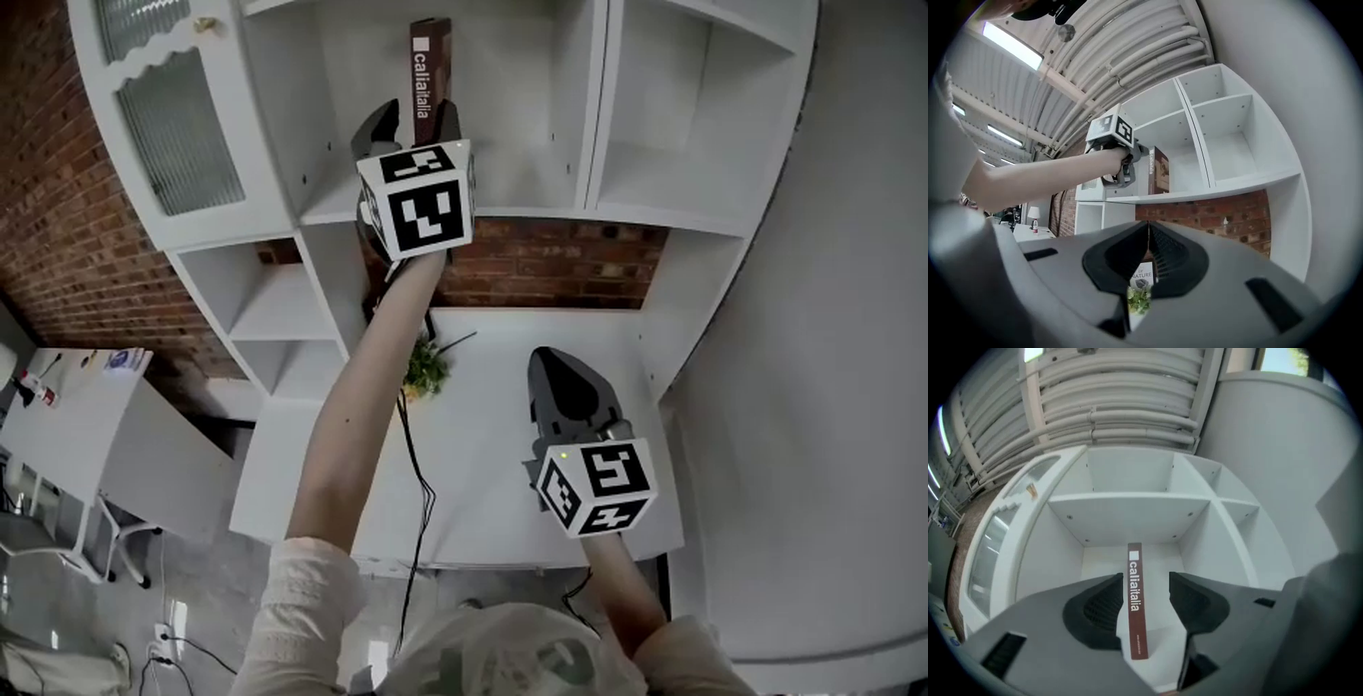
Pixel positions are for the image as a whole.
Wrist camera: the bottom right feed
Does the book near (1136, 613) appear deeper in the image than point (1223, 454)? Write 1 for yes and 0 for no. 0
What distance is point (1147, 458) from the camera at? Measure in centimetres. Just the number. 41.4
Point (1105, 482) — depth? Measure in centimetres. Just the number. 47.7
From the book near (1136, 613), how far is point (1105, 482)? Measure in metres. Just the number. 0.523
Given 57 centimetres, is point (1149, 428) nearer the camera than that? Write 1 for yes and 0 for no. 0
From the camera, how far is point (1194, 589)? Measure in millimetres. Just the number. 54
